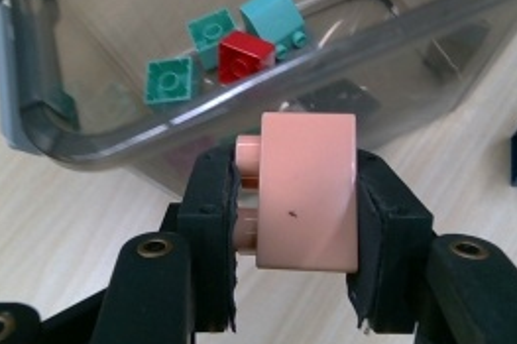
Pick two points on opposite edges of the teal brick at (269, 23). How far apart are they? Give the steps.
Physical span ≈ 3.4 cm
Endpoints: (253, 32), (297, 10)
Apparent span = √((297 − 253)² + (32 − 10)²) = 49 px
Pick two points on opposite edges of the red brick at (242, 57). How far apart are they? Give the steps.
Physical span ≈ 3.7 cm
Endpoints: (219, 57), (274, 57)
Apparent span = 274 − 219 = 55 px
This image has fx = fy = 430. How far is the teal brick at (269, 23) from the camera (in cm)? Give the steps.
Depth = focal length × physical span ÷ apparent span = 430 × 3.4 ÷ 49 = 29.8 cm
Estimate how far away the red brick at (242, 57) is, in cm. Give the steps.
Depth = focal length × physical span ÷ apparent span = 430 × 3.7 ÷ 55 = 28.9 cm
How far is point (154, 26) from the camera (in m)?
0.320
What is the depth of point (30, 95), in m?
0.164
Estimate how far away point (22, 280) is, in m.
0.276
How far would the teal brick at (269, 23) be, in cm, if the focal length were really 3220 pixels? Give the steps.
Depth = focal length × physical span ÷ apparent span = 3220 × 3.4 ÷ 49 = 223.4 cm
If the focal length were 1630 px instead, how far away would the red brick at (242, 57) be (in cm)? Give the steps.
Depth = focal length × physical span ÷ apparent span = 1630 × 3.7 ÷ 55 = 109.7 cm
